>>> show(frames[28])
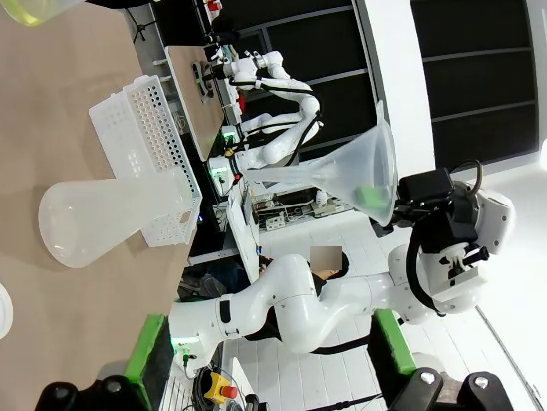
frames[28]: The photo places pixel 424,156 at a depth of 453 centimeters.
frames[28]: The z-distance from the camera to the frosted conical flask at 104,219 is 36 centimeters.
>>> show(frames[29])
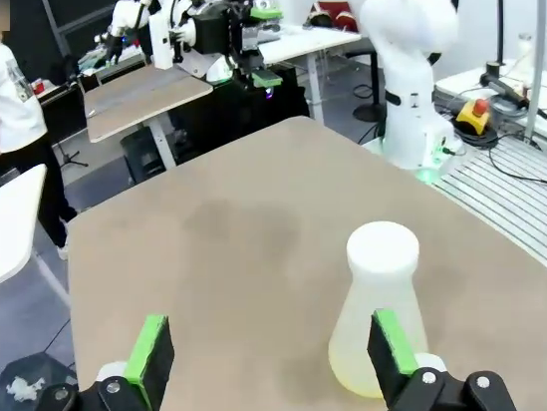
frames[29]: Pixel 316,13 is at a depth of 371 centimeters.
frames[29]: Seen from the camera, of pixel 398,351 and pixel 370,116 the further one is pixel 370,116.
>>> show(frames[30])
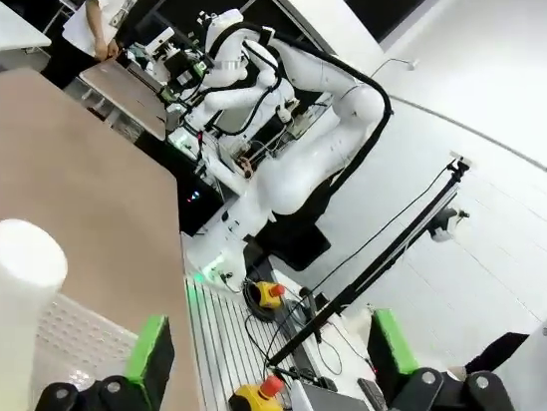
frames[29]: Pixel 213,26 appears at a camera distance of 43 centimeters.
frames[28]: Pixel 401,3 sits 359 centimeters from the camera.
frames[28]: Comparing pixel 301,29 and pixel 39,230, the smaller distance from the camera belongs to pixel 39,230.
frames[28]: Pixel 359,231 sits 454 centimeters from the camera.
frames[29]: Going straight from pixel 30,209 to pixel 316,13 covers 381 centimeters.
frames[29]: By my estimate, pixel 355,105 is 295 centimeters from the camera.
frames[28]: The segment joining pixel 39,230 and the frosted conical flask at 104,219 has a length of 8 centimeters.
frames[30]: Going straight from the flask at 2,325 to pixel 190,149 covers 197 centimeters.
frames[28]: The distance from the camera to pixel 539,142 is 474 centimeters.
